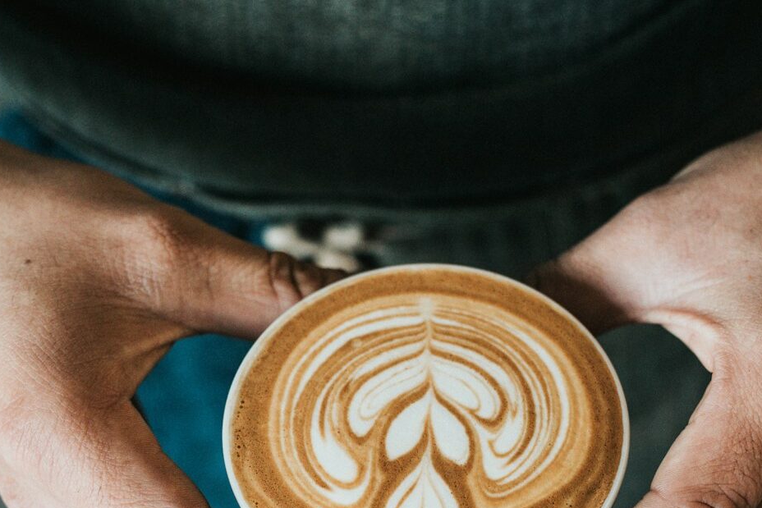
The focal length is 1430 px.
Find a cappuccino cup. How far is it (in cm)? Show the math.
Pixel: (426, 447)
Endpoints: (223, 431), (626, 460)
Apparent size = sqrt((626 - 223)^2 + (460 - 431)^2) = 404 px
Actual size ≈ 9.8 cm
Distance from the camera = focal length * actual size / apparent size = 1430 * 9.8 / 404 = 34.7 cm
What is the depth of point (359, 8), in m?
0.382
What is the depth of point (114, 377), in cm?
34.7
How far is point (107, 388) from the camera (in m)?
0.343
